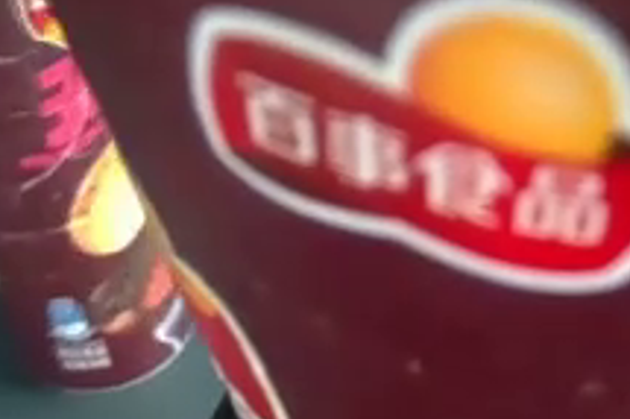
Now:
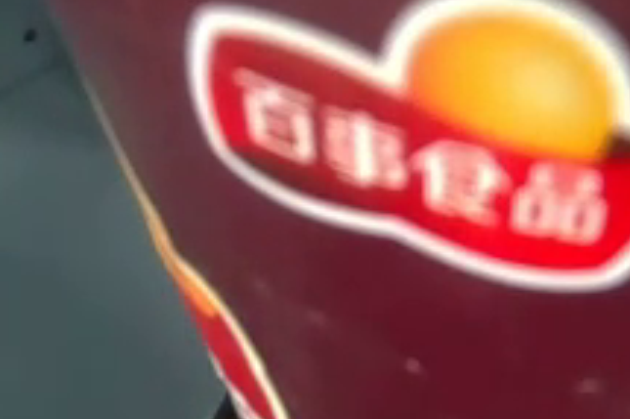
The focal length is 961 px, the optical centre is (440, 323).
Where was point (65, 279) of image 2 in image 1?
out of view
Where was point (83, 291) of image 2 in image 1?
out of view
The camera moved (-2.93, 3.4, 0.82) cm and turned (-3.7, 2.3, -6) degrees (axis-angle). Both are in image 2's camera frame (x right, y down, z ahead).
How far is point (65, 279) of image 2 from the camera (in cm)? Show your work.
In image 1: out of view, so can't triangulate
Depth ≈ 29.2 cm
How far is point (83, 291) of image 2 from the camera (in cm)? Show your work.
In image 1: out of view, so can't triangulate
Depth ≈ 29.1 cm
